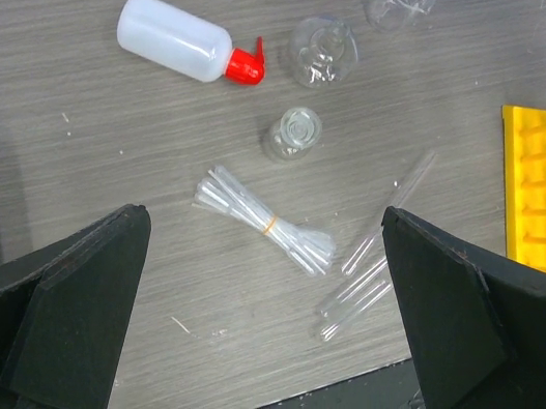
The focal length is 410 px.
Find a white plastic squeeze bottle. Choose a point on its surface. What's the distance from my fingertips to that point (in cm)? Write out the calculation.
Where the fingertips would meet: pixel (265, 212), depth ≈ 14.9 cm
White plastic squeeze bottle: pixel (166, 35), depth ≈ 39.4 cm
Ahead = object depth − fingertip depth = 39.4 − 14.9 = 24.5 cm
Right of the fingertips ≈ -10.2 cm
Down from the fingertips ≈ -14.2 cm
Distance = √(ahead² + right² + down²) = √(24.5² + (-10.2)² + (-14.2)²) = 30.1 cm
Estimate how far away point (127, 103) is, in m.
0.432
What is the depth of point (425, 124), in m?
0.487
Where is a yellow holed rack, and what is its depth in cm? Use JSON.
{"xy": [539, 212], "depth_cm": 45.7}
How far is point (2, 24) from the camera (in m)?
0.422
